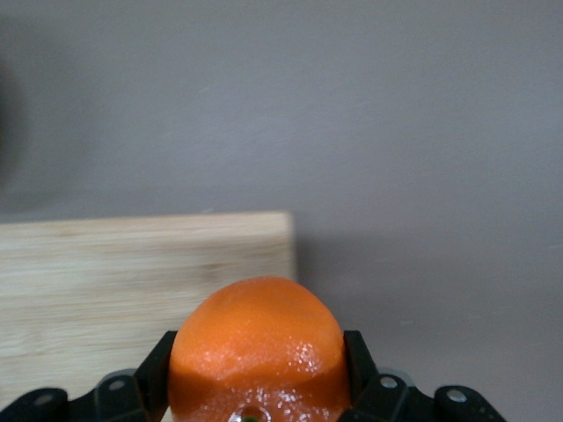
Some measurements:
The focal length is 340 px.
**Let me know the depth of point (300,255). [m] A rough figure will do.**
Estimated at 0.26 m.

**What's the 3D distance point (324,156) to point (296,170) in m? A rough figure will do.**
The distance is about 0.02 m.

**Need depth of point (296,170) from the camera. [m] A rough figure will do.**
Point (296,170) sits about 0.25 m away.

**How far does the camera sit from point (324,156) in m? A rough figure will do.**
0.25 m.

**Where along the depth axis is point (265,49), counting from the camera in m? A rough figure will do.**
Maybe 0.25 m.

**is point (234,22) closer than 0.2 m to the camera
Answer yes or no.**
No.

